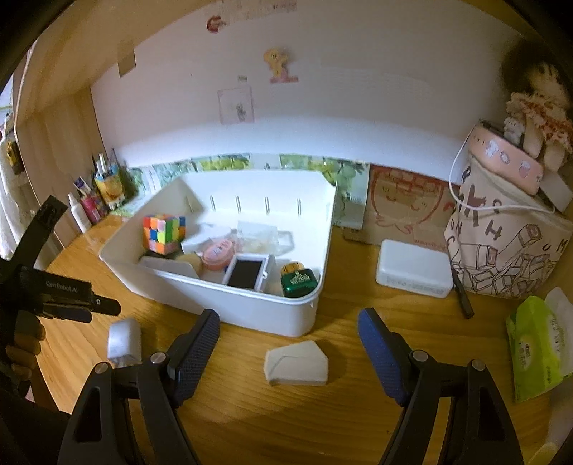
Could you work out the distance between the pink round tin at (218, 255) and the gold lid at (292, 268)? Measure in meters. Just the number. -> 0.117
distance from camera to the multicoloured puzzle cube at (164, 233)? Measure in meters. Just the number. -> 0.300
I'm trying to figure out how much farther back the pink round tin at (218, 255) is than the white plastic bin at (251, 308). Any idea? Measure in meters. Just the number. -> 0.119
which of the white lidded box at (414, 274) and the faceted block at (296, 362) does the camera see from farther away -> white lidded box
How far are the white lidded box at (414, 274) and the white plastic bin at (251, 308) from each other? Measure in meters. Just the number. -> 0.198
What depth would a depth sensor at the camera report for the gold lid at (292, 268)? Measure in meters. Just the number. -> 0.259
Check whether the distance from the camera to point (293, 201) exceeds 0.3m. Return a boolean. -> true
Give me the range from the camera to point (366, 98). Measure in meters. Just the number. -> 0.256
